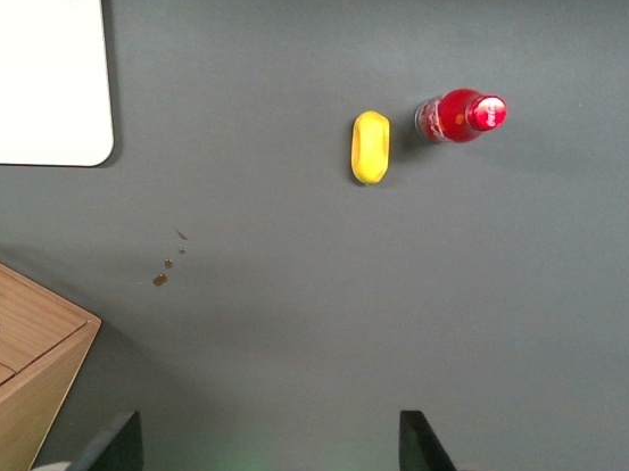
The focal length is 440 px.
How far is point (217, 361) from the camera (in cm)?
64.0
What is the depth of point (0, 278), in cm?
58.2
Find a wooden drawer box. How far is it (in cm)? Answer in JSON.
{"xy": [0, 371], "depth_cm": 44.4}
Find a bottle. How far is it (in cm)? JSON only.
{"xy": [458, 115], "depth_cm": 39.1}
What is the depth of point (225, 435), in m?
0.677
